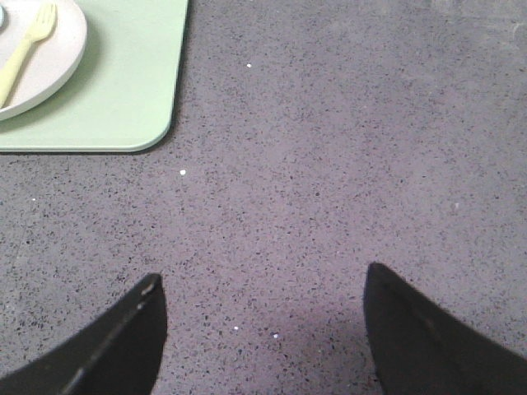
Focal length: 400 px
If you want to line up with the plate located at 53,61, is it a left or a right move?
Easy: left.
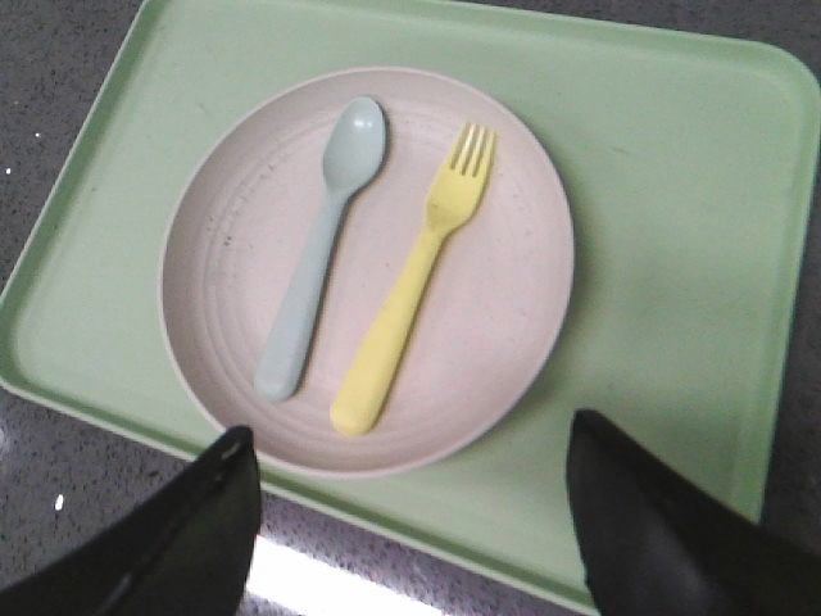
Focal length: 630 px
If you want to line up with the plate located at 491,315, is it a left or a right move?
Easy: right.
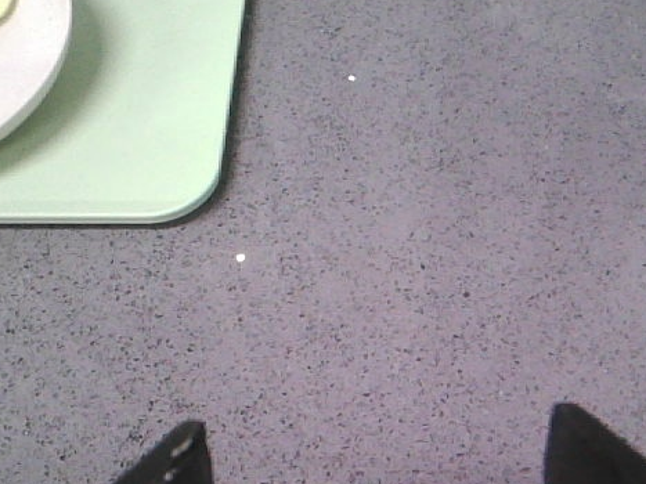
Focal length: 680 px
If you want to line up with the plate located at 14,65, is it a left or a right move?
Easy: left.
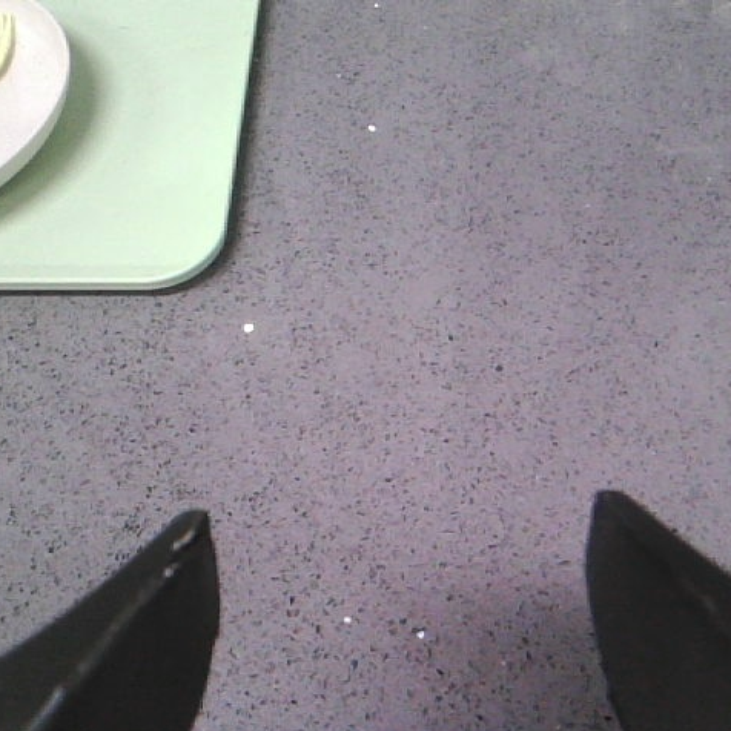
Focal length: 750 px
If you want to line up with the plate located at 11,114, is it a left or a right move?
Easy: left.
